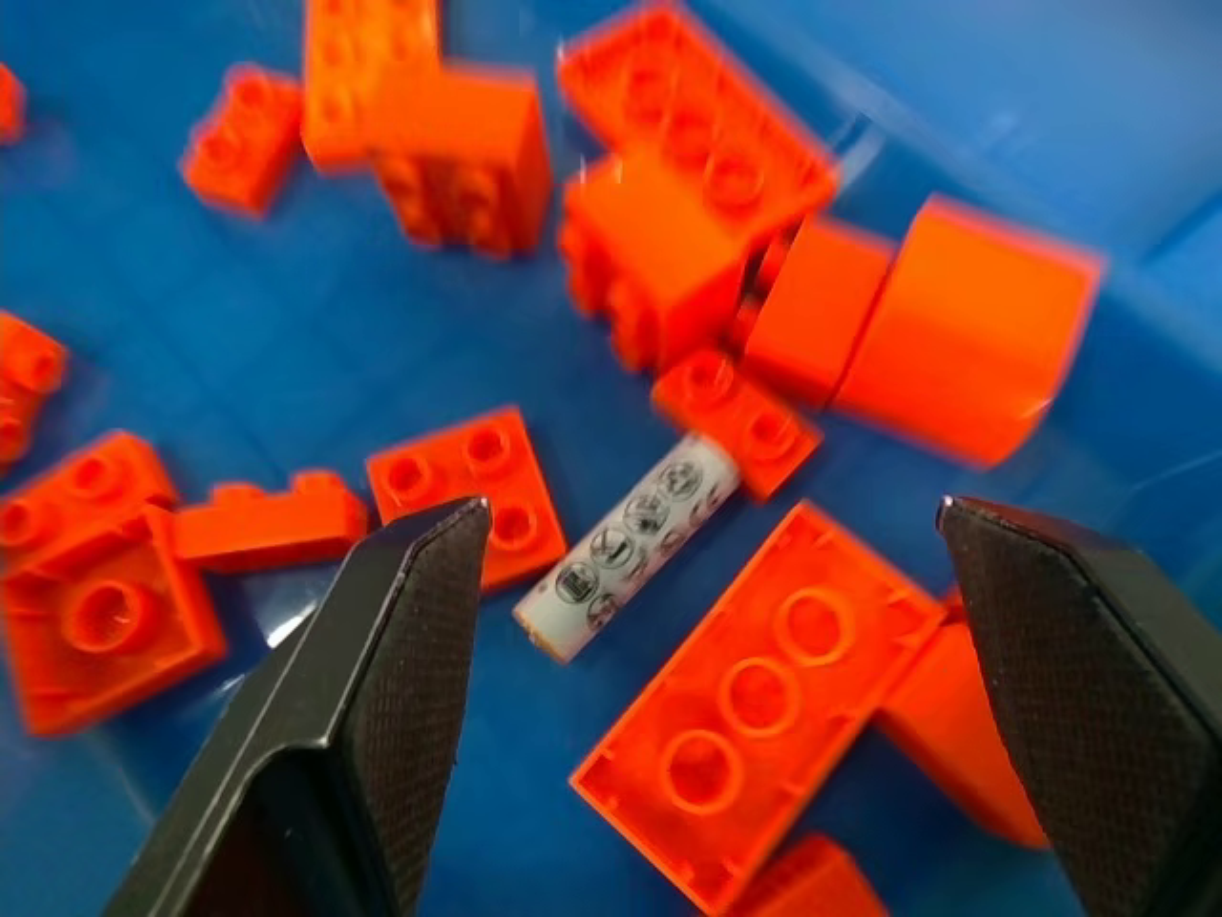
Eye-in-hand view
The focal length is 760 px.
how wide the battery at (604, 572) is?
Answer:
0.013 m, roughly.
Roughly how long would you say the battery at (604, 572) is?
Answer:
It's about 0.047 m long.
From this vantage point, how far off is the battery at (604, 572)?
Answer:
Roughly 0.128 m from the viewpoint.
